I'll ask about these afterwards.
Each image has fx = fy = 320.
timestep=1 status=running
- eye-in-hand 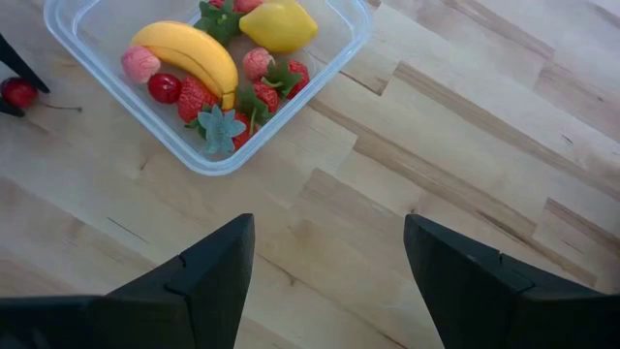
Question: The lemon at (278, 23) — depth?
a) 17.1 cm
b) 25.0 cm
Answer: b

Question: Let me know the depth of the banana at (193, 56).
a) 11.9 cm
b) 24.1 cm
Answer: b

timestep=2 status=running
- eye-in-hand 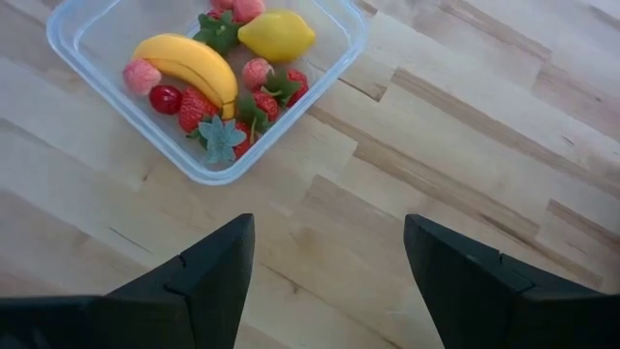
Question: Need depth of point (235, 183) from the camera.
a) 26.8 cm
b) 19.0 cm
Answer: a

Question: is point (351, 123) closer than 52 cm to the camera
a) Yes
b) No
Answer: a

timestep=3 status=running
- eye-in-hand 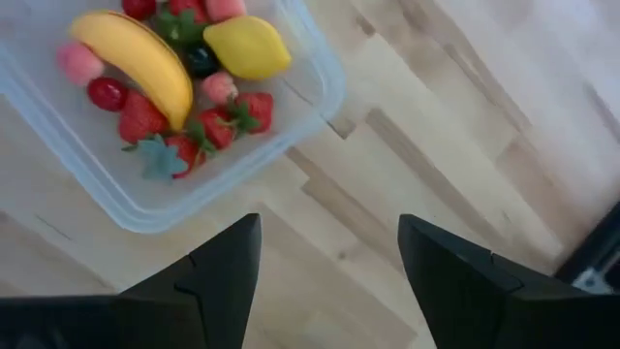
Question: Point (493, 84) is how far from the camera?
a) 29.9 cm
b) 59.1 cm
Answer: a

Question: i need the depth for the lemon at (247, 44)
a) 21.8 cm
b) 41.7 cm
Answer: a

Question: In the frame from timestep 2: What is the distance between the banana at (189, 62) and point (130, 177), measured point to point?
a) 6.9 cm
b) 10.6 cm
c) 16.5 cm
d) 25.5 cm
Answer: b

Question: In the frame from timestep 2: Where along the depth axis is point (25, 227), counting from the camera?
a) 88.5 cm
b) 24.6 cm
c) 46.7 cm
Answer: b

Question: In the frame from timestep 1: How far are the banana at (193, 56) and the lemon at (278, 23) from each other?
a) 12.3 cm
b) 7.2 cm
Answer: b

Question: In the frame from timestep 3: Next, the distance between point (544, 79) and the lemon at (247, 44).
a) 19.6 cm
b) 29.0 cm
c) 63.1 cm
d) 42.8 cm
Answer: b

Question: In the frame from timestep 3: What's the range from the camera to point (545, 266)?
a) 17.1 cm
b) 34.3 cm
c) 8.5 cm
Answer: b

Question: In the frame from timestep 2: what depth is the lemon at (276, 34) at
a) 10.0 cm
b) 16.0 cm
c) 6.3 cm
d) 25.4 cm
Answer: d

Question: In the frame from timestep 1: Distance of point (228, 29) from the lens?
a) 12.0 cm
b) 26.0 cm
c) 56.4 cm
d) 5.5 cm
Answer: b

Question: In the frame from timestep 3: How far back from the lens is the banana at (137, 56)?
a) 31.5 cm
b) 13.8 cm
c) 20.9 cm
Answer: c

